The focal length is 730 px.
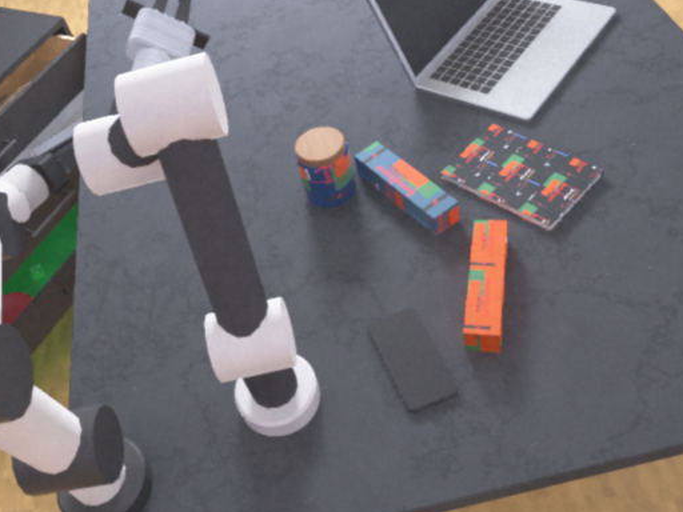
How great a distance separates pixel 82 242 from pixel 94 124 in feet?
1.54

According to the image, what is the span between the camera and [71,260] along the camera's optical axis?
1.83 m

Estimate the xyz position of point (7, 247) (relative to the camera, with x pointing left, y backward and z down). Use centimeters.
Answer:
(42.1, -89.5, -1.1)

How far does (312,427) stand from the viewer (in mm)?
914

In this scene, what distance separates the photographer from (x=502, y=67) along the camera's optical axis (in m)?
1.26

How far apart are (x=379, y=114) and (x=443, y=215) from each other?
0.29 metres

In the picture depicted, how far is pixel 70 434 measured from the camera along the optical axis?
752 millimetres

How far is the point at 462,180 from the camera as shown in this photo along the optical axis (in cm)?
111.4

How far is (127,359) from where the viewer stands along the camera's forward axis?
1.02m

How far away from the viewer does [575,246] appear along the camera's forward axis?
102.2 cm

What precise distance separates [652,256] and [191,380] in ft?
2.08

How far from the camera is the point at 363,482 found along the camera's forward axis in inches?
33.88

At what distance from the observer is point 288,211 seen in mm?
1152

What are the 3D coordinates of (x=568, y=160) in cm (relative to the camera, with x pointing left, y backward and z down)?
(-33.3, -110.3, -14.0)

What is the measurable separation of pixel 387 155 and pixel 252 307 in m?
0.44

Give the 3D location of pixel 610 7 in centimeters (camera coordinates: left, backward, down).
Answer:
(-46.9, -131.4, -43.5)
